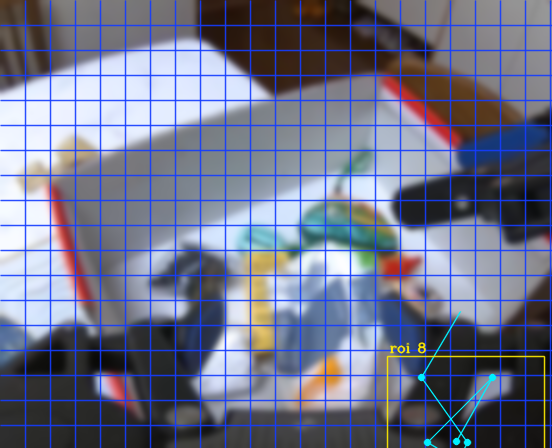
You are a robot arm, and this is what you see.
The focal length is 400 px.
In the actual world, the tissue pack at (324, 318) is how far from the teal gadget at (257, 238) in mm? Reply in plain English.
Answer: A string stretched from the tissue pack at (324, 318) to the teal gadget at (257, 238) would measure 108 mm.
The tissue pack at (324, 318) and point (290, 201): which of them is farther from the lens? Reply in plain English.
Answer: From the camera's viewpoint, the farther of the tissue pack at (324, 318) and point (290, 201) is point (290, 201).
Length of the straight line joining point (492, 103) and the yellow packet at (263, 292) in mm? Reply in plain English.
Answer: Taking depth into account, point (492, 103) and the yellow packet at (263, 292) are 399 mm apart.
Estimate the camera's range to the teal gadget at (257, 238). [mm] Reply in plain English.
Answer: The distance between the lens and the teal gadget at (257, 238) is 316 mm.
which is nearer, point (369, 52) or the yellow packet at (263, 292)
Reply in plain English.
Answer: Between point (369, 52) and the yellow packet at (263, 292), the one more in the foreground is the yellow packet at (263, 292).
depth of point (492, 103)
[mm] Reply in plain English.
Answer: The camera sees point (492, 103) at a depth of 450 mm.
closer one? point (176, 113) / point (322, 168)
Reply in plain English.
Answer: Between point (176, 113) and point (322, 168), the lens is nearest to point (322, 168).
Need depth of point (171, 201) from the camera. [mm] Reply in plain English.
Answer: The camera depth at point (171, 201) is 293 mm.
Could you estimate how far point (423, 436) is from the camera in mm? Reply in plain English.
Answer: In this image, the depth of point (423, 436) is roughly 55 mm.
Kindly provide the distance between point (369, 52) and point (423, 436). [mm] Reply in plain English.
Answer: The distance separating point (369, 52) and point (423, 436) is roughly 2285 mm.
